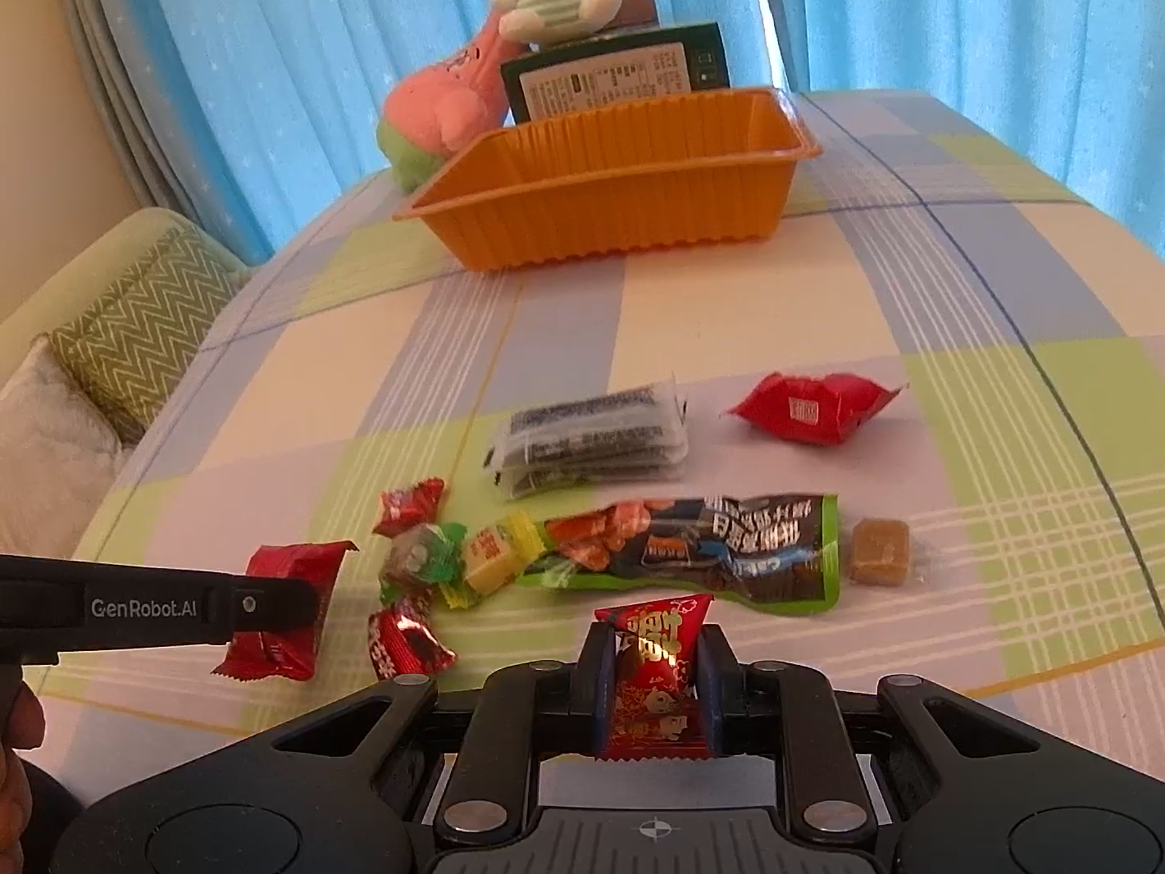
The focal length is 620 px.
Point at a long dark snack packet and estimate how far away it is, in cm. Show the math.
Position in the image: (767, 553)
Opposite edges: (547, 554), (838, 554)
Size in the image = 838 - 547 = 291 px
True size ≈ 10.0 cm
Distance from the camera = focal length * true size / size in the image = 620 * 10.0 / 291 = 21.3 cm
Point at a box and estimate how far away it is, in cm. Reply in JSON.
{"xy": [662, 60], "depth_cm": 45.0}
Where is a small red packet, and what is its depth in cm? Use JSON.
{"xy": [821, 411], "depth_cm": 23.2}
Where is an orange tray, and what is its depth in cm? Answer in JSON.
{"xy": [689, 167], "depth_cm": 31.0}
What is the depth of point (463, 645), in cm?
21.6
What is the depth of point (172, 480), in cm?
32.9
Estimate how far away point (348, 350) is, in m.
0.380
